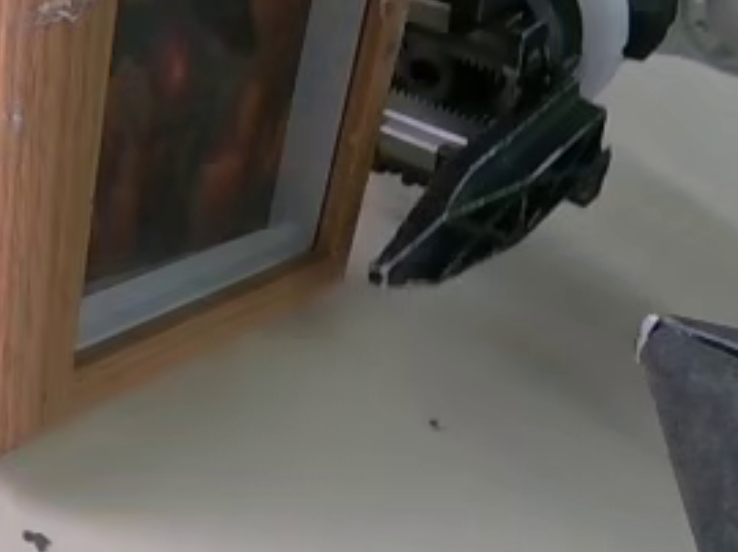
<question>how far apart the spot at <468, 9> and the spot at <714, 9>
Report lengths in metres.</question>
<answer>0.100 metres</answer>
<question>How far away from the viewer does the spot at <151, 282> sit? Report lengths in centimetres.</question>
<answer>22.1 centimetres</answer>
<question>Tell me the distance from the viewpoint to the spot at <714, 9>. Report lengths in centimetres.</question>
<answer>33.4 centimetres</answer>
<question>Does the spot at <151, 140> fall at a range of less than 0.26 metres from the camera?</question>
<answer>yep</answer>
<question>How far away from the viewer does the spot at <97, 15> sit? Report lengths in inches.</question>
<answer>6.7 inches</answer>
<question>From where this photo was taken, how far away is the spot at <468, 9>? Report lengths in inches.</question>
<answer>10.7 inches</answer>
